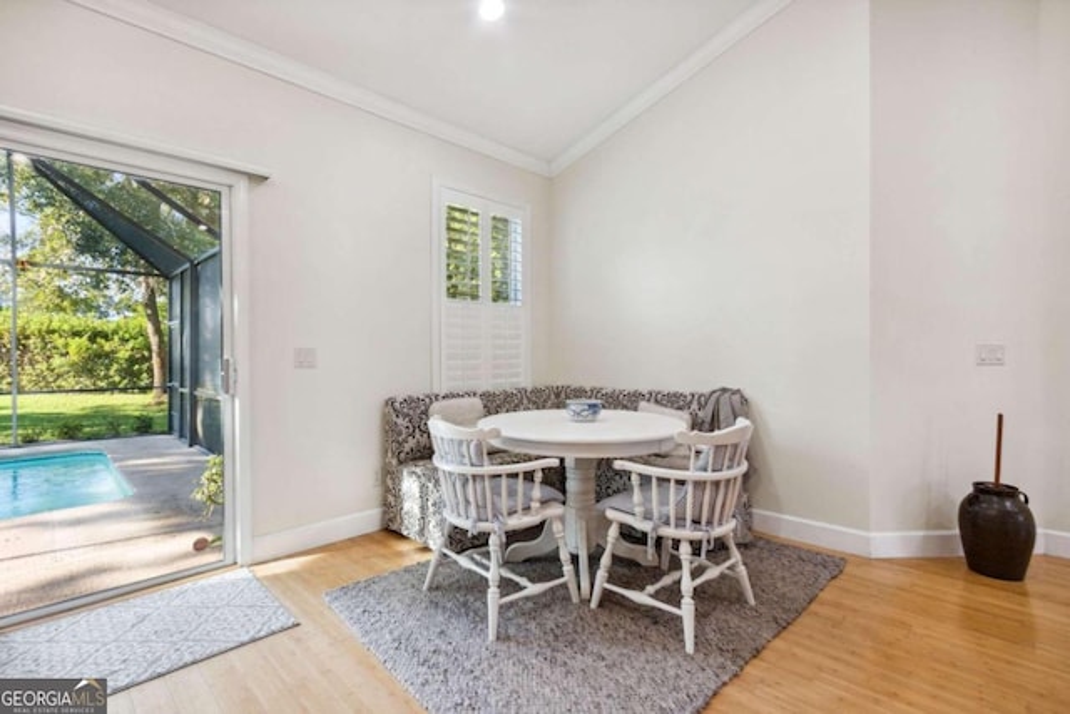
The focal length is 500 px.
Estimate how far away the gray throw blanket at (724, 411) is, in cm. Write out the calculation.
Edge pixels: (699, 409), (750, 409)
Real size ≈ 32.3 cm
Size in pixels = 750 - 699 = 51 px
Distance from the camera = focal length · real size / size in pixels = 500 · 32.3 / 51 = 316.7 cm
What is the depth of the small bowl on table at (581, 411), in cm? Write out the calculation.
Edge pixels: (565, 408), (602, 408)
Real size ≈ 18.8 cm
Size in pixels = 602 - 565 = 37 px
Distance from the camera = focal length · real size / size in pixels = 500 · 18.8 / 37 = 254.1 cm
